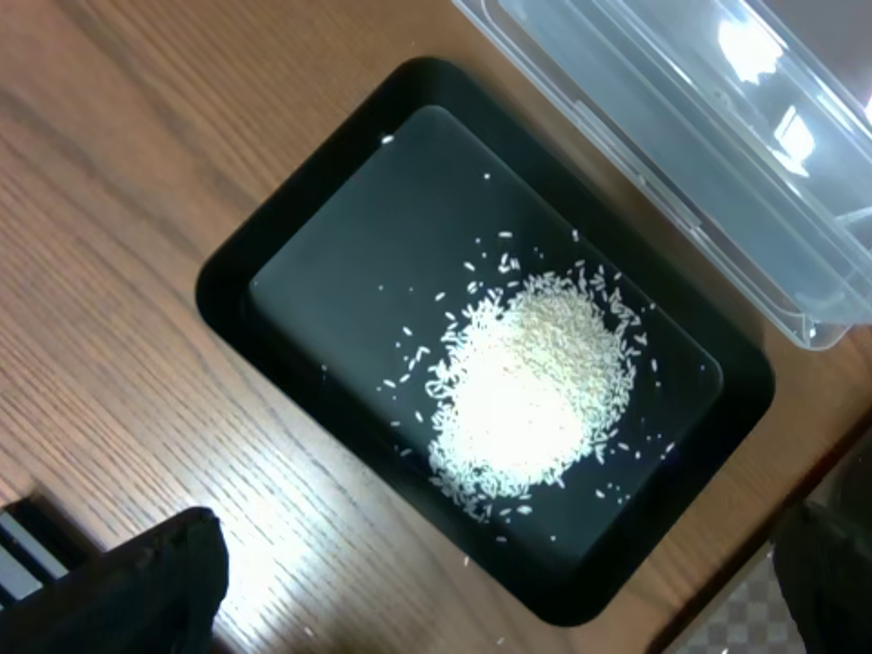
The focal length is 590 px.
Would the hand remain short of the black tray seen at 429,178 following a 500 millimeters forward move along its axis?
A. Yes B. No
B.

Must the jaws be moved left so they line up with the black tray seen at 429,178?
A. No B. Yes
B.

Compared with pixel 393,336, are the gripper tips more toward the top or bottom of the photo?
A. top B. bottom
B.

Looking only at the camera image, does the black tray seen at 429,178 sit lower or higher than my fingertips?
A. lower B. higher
B.

